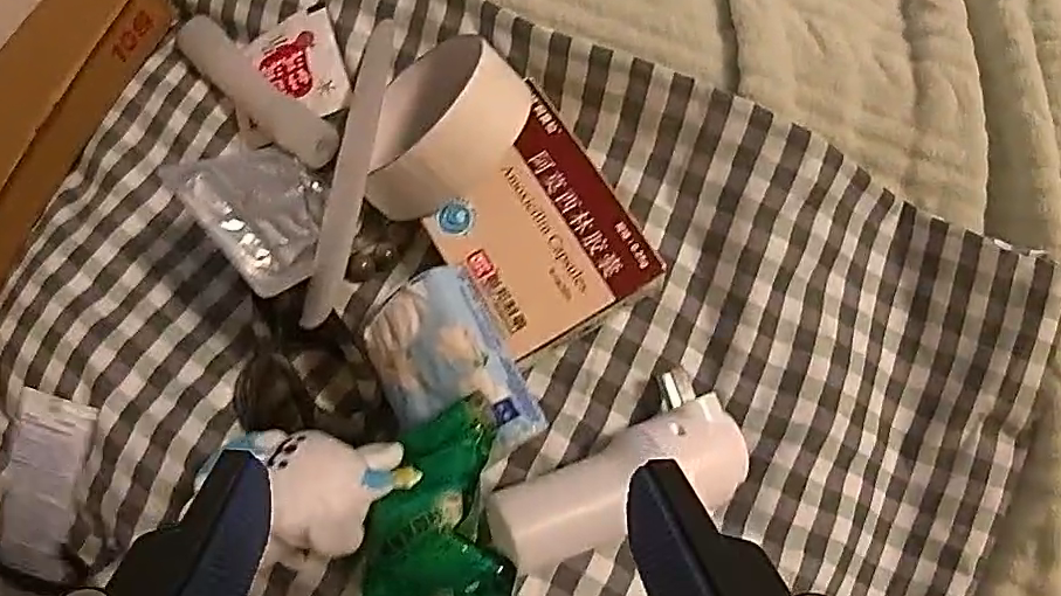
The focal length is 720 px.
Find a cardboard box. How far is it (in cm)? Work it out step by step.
Location: (545, 237)
Endpoints: (470, 276), (605, 179)
Span in the image = sqrt((605 - 470)**2 + (276 - 179)**2) = 166 px
True span ~ 6.6 cm
Distance = focal length * true span / span in the image = 720 * 6.6 / 166 = 28.6 cm
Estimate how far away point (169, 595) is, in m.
0.080
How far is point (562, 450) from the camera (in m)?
0.281
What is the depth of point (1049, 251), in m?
0.240
